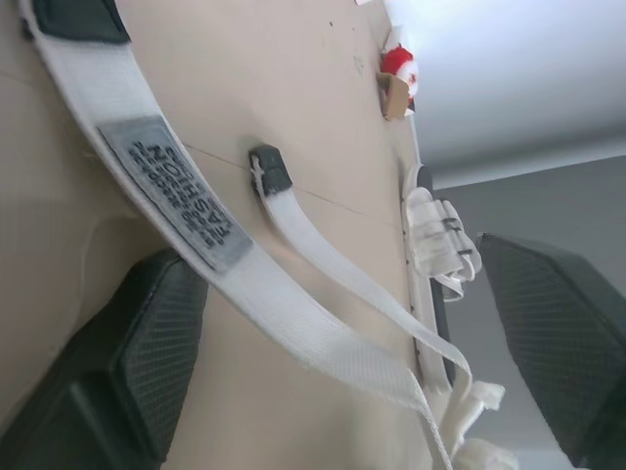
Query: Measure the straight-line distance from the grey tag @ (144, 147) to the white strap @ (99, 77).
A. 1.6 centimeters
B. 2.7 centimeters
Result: A
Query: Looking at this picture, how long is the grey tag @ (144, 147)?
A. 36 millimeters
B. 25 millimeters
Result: A
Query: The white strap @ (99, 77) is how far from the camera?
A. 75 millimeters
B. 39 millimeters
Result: A
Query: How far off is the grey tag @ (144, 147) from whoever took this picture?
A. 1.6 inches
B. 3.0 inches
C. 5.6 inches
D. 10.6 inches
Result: B
